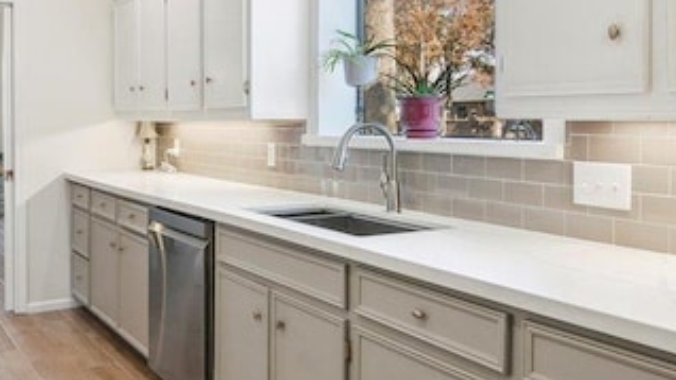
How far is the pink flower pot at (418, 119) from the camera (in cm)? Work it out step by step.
Opposite edges: (421, 95), (421, 139)
Real span ≈ 16.7 cm
Span in the image = 139 − 95 = 44 px
Focal length ≈ 720 px
Distance from the camera = focal length × real span ÷ span in the image = 720 × 16.7 ÷ 44 = 273.3 cm
